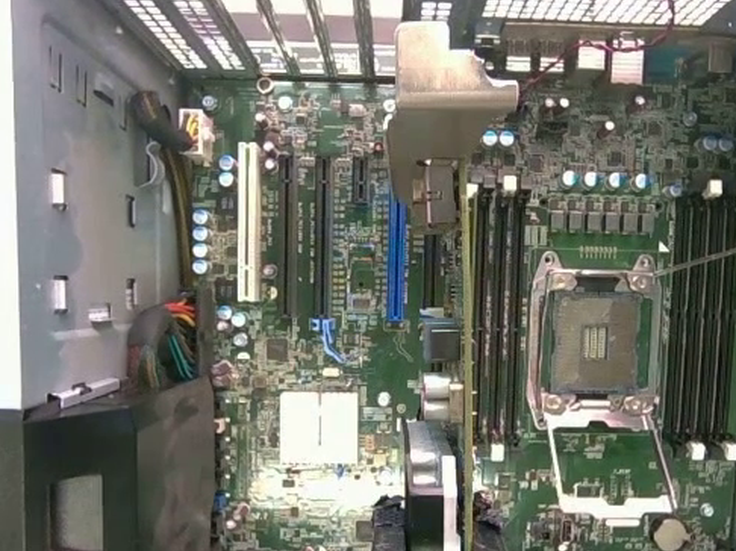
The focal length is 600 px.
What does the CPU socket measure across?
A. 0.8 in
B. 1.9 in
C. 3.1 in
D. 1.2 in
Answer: C.
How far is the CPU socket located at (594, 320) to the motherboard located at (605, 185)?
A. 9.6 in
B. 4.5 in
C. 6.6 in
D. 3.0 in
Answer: D.
